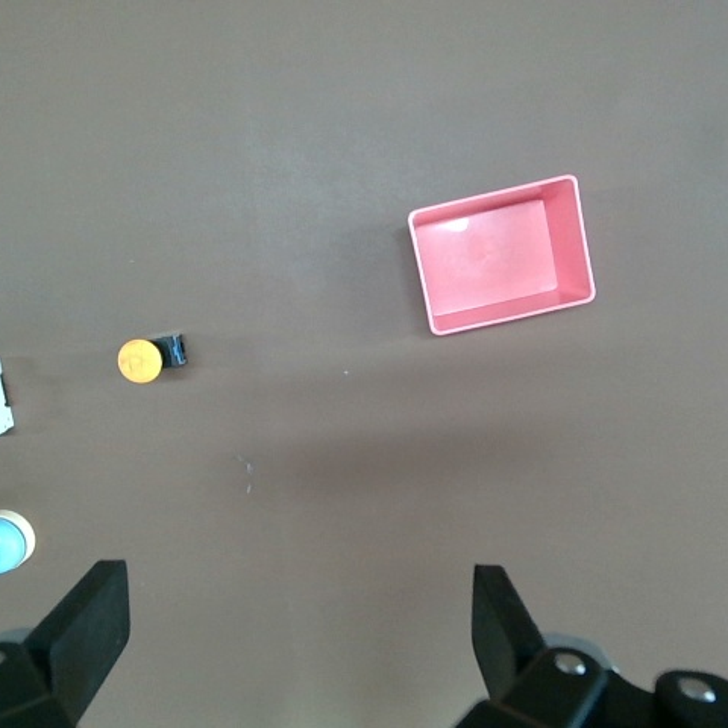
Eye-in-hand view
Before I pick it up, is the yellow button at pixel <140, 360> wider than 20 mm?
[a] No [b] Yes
b

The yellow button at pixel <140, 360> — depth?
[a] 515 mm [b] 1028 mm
a

